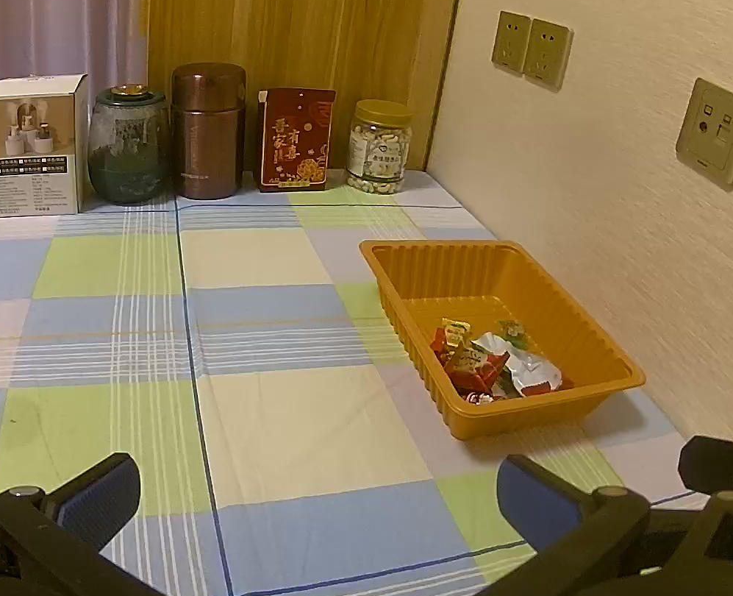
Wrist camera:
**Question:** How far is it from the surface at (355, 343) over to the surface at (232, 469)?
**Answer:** Around 20.2 centimeters, point to point.

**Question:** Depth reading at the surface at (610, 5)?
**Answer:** About 54.7 centimeters.

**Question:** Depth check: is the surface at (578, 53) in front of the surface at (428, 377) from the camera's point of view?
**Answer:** no

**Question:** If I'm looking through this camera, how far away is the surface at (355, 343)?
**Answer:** Looks like 55.9 centimeters.

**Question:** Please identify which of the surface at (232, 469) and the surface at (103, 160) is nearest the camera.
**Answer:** The surface at (232, 469) is closest.

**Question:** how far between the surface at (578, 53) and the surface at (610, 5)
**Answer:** Roughly 8.3 centimeters.

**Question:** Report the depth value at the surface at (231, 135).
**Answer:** About 76.8 centimeters from the camera.

